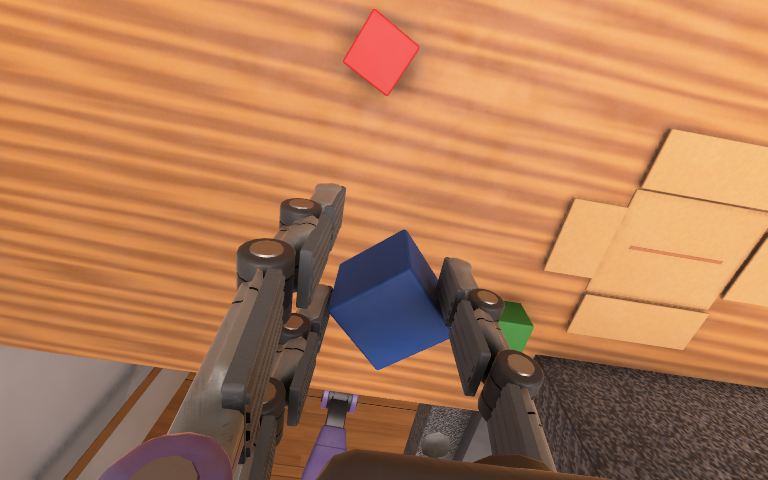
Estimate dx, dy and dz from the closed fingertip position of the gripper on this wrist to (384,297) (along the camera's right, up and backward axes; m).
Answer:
(-0.002, -0.005, -0.001)

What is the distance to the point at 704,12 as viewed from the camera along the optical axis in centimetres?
29.0

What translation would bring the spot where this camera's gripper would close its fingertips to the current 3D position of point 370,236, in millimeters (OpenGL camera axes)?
(-18, 25, -236)

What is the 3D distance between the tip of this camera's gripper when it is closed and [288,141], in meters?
0.25

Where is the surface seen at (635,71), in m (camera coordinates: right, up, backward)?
(0.230, 0.154, -0.311)

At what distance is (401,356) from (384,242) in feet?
0.20

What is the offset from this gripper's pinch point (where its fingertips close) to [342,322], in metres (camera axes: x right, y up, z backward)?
(-0.022, -0.017, -0.007)

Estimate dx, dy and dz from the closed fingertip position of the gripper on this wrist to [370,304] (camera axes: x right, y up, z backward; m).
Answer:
(-0.008, -0.008, -0.002)

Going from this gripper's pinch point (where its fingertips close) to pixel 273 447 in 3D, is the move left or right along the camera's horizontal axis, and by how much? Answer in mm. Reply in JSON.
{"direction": "left", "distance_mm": 37}

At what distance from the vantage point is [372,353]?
0.550ft

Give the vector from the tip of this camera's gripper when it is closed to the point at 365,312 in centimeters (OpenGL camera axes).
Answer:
(-1.1, -1.2, -0.4)

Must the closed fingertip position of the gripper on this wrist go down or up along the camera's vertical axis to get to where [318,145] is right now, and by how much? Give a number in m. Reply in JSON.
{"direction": "up", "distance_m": 0.117}

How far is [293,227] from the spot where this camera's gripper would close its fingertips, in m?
0.06

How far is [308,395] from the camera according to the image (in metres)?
1.58

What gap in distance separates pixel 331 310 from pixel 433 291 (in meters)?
0.05

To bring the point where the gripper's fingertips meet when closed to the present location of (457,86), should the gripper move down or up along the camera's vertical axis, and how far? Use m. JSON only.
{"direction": "up", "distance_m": 0.166}

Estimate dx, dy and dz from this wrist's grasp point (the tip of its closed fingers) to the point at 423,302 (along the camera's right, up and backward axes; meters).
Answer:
(0.016, -0.007, -0.002)

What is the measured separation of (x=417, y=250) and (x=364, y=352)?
60 mm

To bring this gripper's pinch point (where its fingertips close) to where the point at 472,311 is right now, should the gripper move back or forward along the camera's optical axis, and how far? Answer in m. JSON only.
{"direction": "back", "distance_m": 0.023}

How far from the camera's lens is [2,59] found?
1.039 feet
